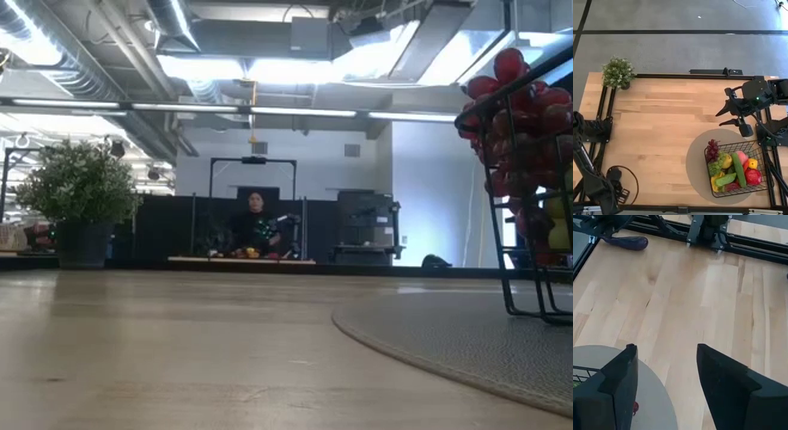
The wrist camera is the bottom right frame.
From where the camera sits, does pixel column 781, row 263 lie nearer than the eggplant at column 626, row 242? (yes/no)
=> no
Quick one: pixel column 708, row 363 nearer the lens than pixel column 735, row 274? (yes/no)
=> yes
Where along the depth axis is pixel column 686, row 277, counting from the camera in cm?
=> 60.5
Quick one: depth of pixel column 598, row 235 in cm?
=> 51.9
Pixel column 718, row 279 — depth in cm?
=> 62.3
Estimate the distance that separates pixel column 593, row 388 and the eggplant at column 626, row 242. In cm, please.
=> 63.7
